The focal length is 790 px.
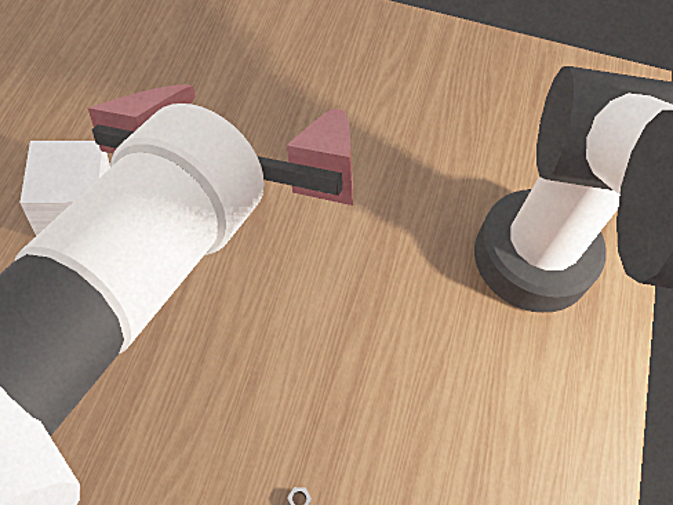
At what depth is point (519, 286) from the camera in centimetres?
55.0

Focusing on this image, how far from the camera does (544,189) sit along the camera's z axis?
1.636 feet

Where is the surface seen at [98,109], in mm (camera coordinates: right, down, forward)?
(-118, -70, 378)

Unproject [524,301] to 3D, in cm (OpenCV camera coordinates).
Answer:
(13.0, 3.3, 56.2)

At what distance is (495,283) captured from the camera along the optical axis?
56.7 centimetres

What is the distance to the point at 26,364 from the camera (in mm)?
250

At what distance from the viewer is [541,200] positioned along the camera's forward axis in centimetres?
50.6

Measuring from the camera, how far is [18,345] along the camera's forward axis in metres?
0.25

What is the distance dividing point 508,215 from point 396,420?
0.538ft

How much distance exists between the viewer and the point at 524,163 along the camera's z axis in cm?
63.6

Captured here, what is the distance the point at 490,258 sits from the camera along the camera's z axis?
0.56 meters

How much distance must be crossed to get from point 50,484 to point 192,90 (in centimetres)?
23.7

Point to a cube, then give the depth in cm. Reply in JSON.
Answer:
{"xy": [58, 177], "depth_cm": 53.2}

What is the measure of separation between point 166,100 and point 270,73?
0.28 meters
